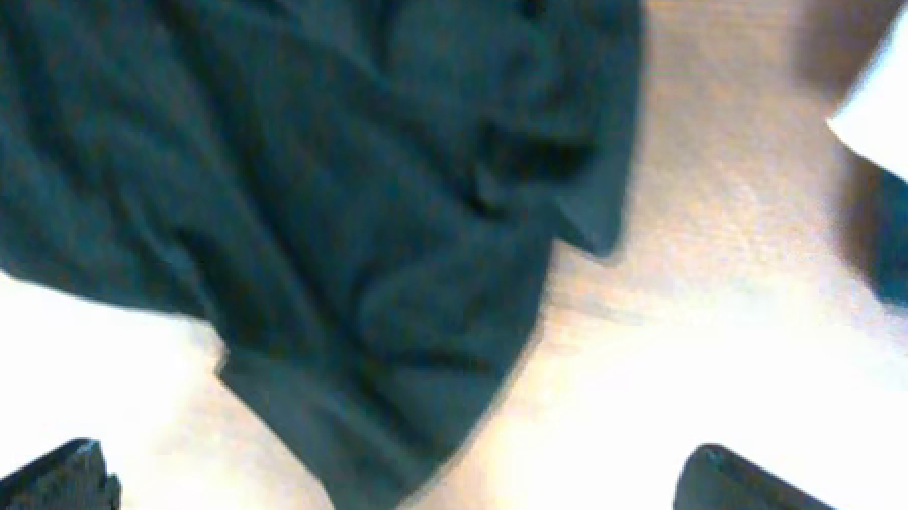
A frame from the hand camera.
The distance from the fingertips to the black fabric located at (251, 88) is 13.3 in.
